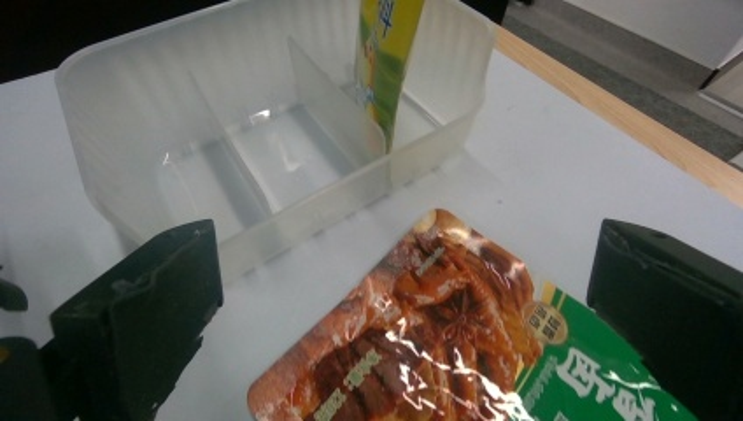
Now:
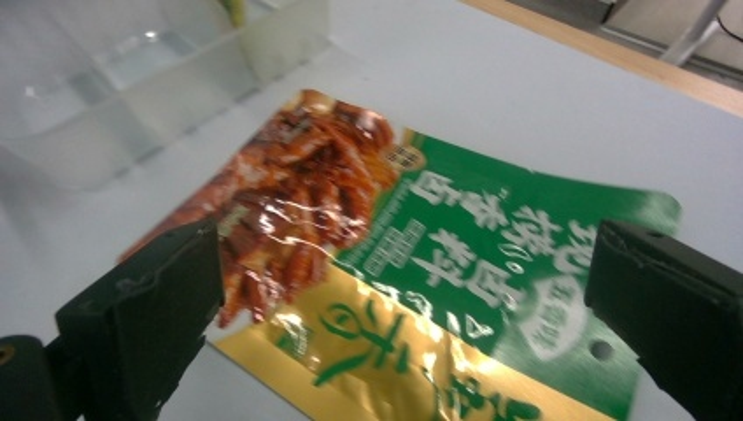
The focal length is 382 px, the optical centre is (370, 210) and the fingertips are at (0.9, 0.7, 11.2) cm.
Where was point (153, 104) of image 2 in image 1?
[295, 218]
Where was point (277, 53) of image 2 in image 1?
[416, 165]
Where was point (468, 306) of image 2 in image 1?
out of view
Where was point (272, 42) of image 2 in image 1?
[415, 158]
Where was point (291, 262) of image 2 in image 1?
out of view
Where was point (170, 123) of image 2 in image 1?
[303, 229]
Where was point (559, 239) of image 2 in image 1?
out of view
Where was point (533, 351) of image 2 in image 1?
out of view
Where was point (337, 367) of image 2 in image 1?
out of view
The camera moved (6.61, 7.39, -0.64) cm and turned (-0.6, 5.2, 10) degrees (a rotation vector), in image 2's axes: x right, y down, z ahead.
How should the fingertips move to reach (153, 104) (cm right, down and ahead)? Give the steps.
In image 1: (295, 218)
Lens distortion: small
Corrected for the turn = (295, 218) rotated by (0.6, -5.2, -10) degrees = (261, 230)
Shift in y = 230 - 104 = 126 px
Pixels from centre = 230 - 210 = 20 px
Depth = (focal length * move down - pixels from centre * move ahead) / shift = (382 * 7.39 - 20 * (-0.64)) / 126 = (2822.98 - (-12.8)) / 126 = 2835.78 / 126 = 22.5 cm
Right of the camera = (x - centre x) * depth / focal length = (153 - 370) * 22.5 / 382 = -12.8 cm
Down from the camera = (y - centre y) * depth / focal length = (104 - 210) * 22.5 / 382 = -6.2 cm
From the fingertips = (right, down, depth) - fingertips = (-12.8, -6.2, 22.5) - (0.9, 0.7, 11.2) = (-13.7, -6.9, 11.3) cm
Between the fingers? no
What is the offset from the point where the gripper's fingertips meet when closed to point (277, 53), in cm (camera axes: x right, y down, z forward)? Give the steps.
In image 1: (416, 165)
Lens distortion: small
Corrected for the turn = (416, 165) rotated by (0.6, -5.2, -10) degrees = (373, 157)
Shift in y = 157 - 53 = 104 px
Pixels from centre = 157 - 210 = -53 px
Depth = (focal length * move down - pixels from centre * move ahead) / shift = (382 * 7.39 - (-53) * (-0.64)) / 104 = (2822.98 - 33.92) / 104 = 2789.06 / 104 = 26.8 cm
Right of the camera = (x - centre x) * depth / focal length = (277 - 370) * 26.8 / 382 = -6.5 cm
Down from the camera = (y - centre y) * depth / focal length = (53 - 210) * 26.8 / 382 = -11.0 cm
From the fingertips = (right, down, depth) - fingertips = (-6.5, -11.0, 26.8) - (0.9, 0.7, 11.2) = (-7.4, -11.7, 15.6) cm
Between the fingers? no
